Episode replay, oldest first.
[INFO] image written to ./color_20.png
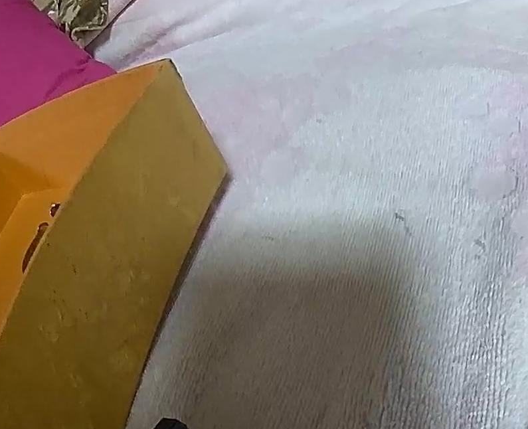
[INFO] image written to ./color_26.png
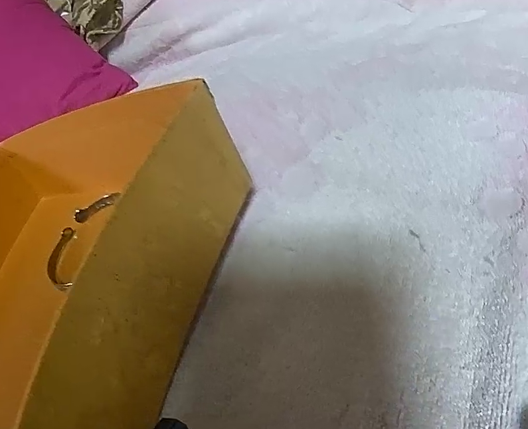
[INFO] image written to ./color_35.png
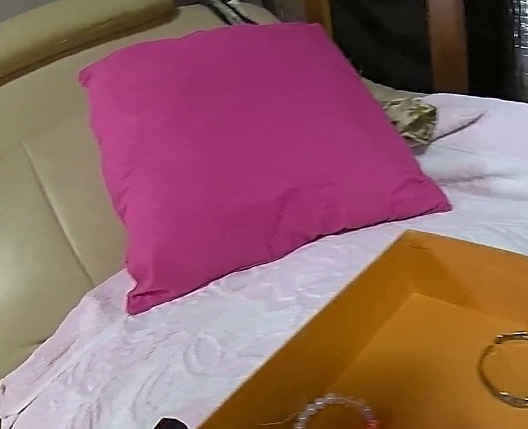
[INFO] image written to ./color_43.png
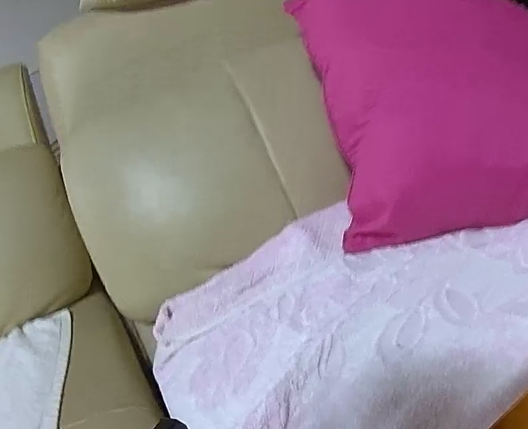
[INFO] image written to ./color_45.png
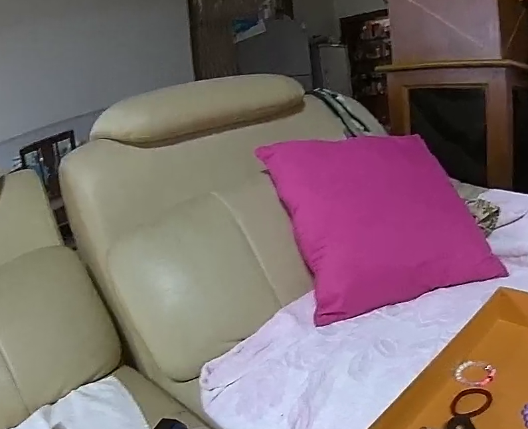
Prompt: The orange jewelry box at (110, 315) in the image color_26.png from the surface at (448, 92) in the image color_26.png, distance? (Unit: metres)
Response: roughly 0.22 m

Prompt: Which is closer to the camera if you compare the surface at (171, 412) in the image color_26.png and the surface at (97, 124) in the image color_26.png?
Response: the surface at (171, 412) in the image color_26.png

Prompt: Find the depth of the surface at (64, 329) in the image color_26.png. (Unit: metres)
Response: roughly 0.10 m

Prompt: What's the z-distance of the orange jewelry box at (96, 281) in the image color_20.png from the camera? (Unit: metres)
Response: roughly 0.12 m

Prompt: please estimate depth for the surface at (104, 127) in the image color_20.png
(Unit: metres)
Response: roughly 0.19 m

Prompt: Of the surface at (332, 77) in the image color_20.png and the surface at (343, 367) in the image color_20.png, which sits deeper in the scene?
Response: the surface at (332, 77) in the image color_20.png

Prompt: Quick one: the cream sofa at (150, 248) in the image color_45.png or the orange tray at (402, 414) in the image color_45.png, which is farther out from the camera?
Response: the cream sofa

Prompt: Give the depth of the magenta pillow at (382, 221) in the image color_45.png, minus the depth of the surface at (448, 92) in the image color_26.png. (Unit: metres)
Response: 0.46 m

